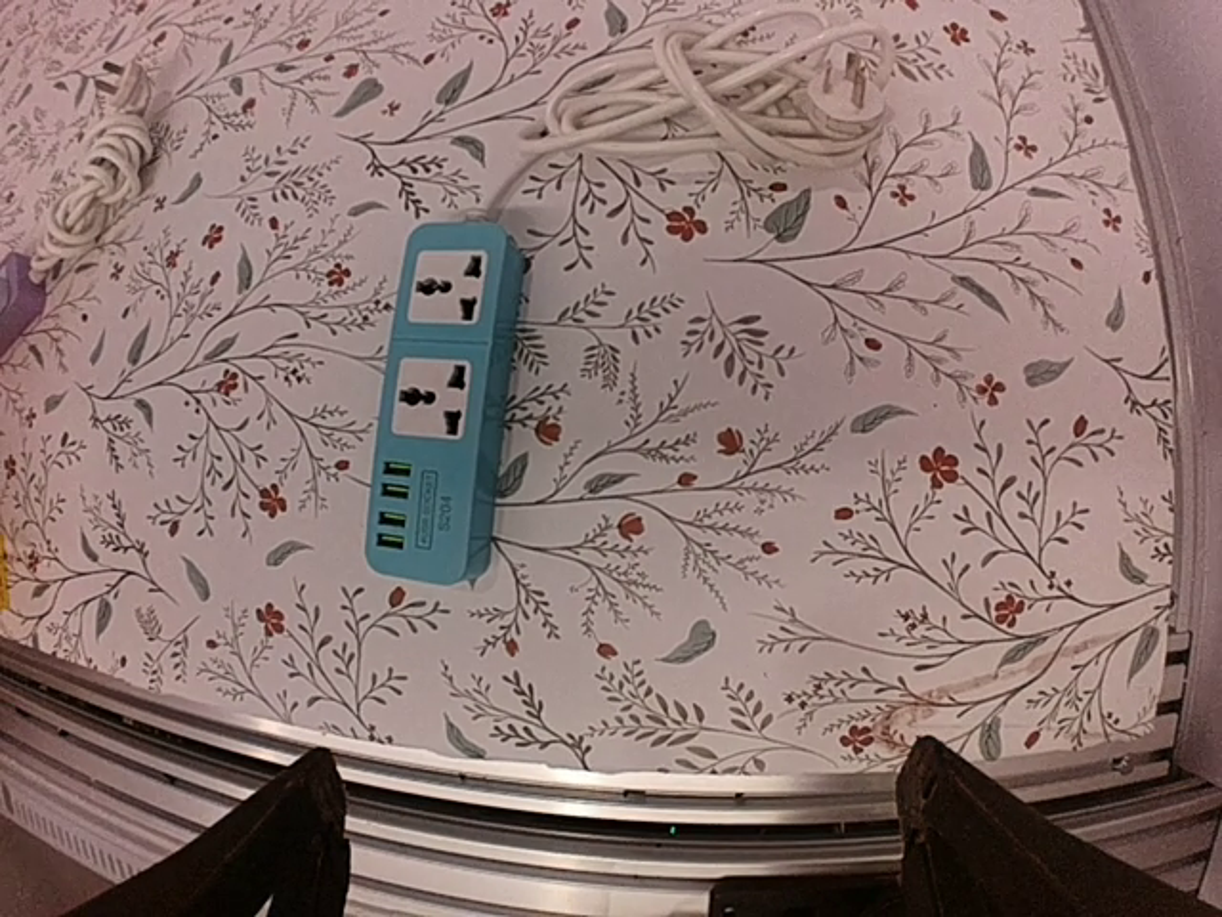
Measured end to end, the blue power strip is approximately 6.2 inches.
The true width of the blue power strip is 2.1 inches.
